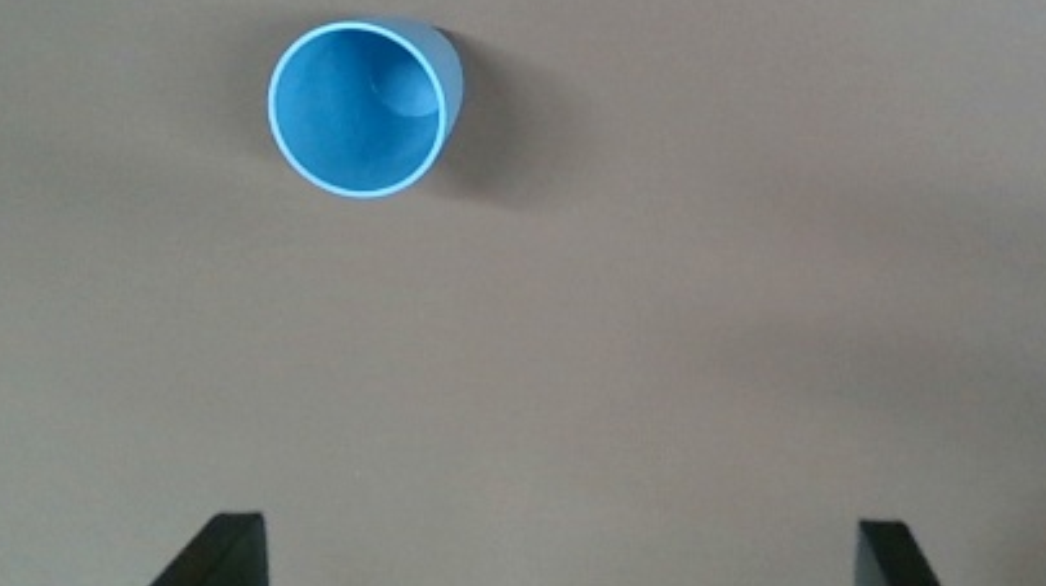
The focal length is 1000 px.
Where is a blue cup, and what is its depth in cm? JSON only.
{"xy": [362, 91], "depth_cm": 51.7}
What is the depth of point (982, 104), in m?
0.54
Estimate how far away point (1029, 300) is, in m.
0.57
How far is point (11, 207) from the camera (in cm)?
56.3
